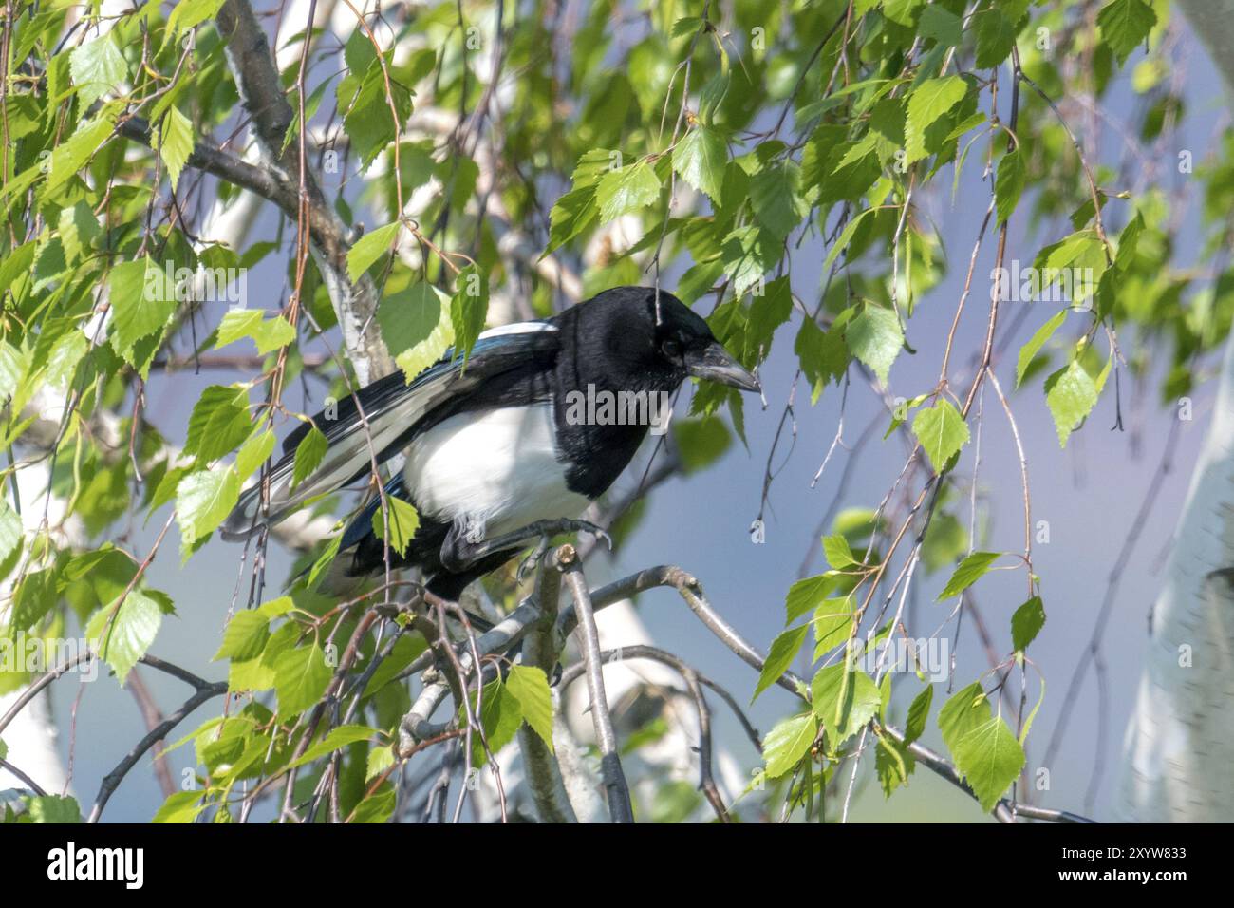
Which is nearest the camera out of the surface at x=441, y=509 and the green leaf at x=980, y=745? Return JSON. -> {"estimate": "green leaf at x=980, y=745"}
If you measured straight from the surface at x=314, y=681 to the green leaf at x=980, y=745 with a ruler, what would you get? (Unit: inches) Return JSON. -> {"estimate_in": 10.6}
Compute the depth of the surface at x=999, y=753 in camera coordinates. (Unit: inches) Return JSON. -> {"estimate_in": 30.8}
